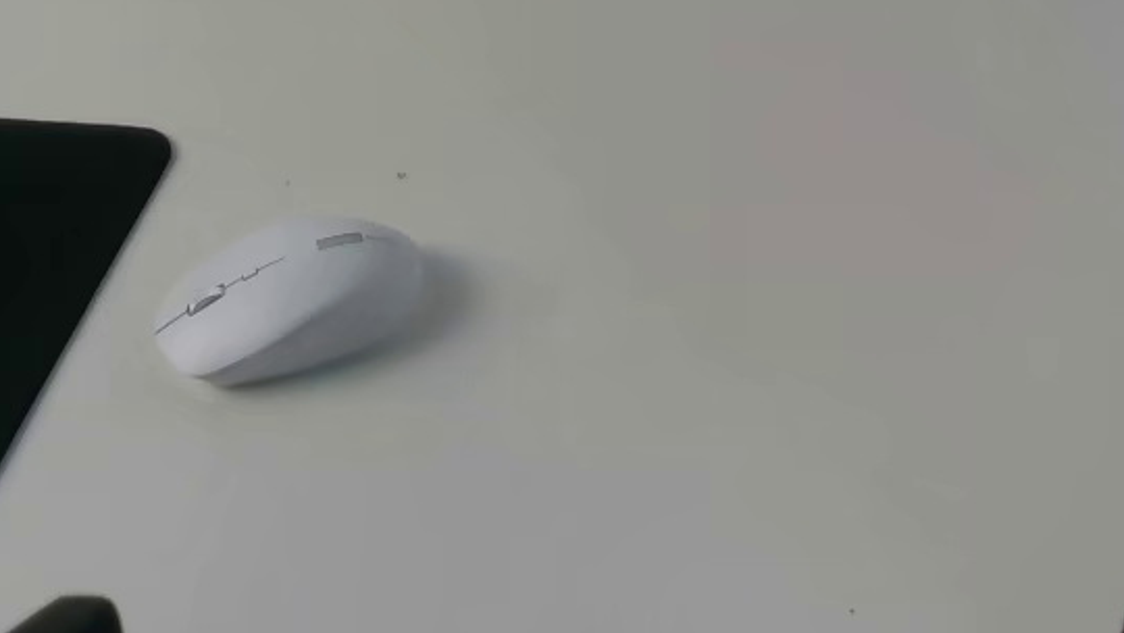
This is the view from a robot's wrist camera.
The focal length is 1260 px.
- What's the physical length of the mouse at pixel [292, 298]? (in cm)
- roughly 11 centimeters
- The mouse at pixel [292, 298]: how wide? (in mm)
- roughly 58 millimeters
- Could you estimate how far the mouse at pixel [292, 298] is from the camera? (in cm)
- roughly 47 centimeters
